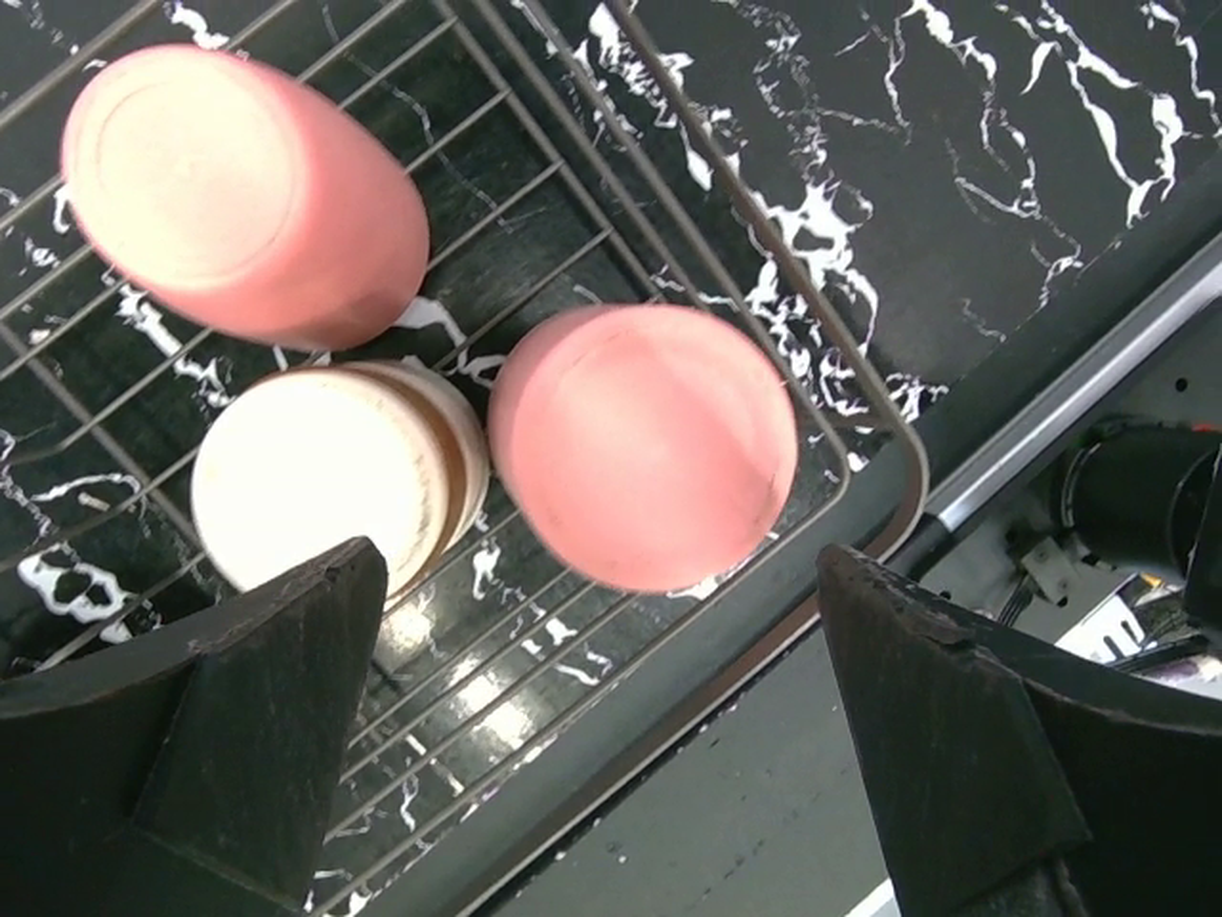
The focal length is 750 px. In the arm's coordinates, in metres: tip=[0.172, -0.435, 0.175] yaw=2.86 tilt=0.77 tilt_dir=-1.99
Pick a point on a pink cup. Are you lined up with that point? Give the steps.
Pink cup: pixel (642, 428)
Going straight down, the gripper lands at: (601, 556)
Error right in the picture ≈ 0.008 m
Error up in the picture ≈ 0.026 m
Picture right, in the arm's axes = (cos(yaw), sin(yaw)) = (cos(2.86), sin(2.86)) = (-0.961, 0.278)
Picture up, in the arm's axes = (-sin(yaw), cos(yaw)) = (-0.278, -0.961)
Move = error right * picture right + error up * picture up = 0.008 * (-0.961, 0.278) + 0.026 * (-0.278, -0.961) = (-0.015, -0.023) m
Goal = tip + move = (0.172, -0.435) + (-0.015, -0.023) = (0.157, -0.458) m
Distance to move = sqrt((-0.015)^2 + (-0.023)^2) = 0.027 m
Lined up (within 0.02 m)? 0.027 >= 0.02, so no
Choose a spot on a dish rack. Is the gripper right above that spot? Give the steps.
Dish rack: pixel (558, 211)
Going straight down, the gripper lands at: (601, 556)
Error right in the picture ≈ 0.000 m
Error up in the picture ≈ 0.104 m
Picture right, in the arm's axes = (cos(yaw), sin(yaw)) = (cos(2.86), sin(2.86)) = (-0.961, 0.278)
Picture up, in the arm's axes = (-sin(yaw), cos(yaw)) = (-0.278, -0.961)
Move = error right * picture right + error up * picture up = 0.000 * (-0.961, 0.278) + 0.104 * (-0.278, -0.961) = (-0.029, -0.100) m
Goal = tip + move = (0.172, -0.435) + (-0.029, -0.100) = (0.143, -0.535) m
Distance to move = sqrt((-0.029)^2 + (-0.100)^2) = 0.104 m
Lined up (within 0.02 m)? 0.104 >= 0.02, so no
